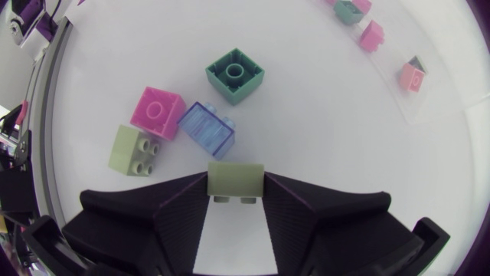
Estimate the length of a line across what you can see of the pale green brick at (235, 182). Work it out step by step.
Actual span ≈ 1.8 cm
Endpoints: (235, 196), (236, 162)
Apparent span = √((236 - 235)² + (196 - 162)²) = 34 px
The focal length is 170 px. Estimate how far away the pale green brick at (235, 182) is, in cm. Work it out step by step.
Depth = focal length · actual span / apparent span = 170 · 1.8 / 34 = 9.0 cm
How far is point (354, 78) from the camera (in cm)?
14.8
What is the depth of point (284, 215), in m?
0.061
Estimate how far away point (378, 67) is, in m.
0.154
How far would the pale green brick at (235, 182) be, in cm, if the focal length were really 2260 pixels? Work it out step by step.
Depth = focal length · actual span / apparent span = 2260 · 1.8 / 34 = 119.6 cm
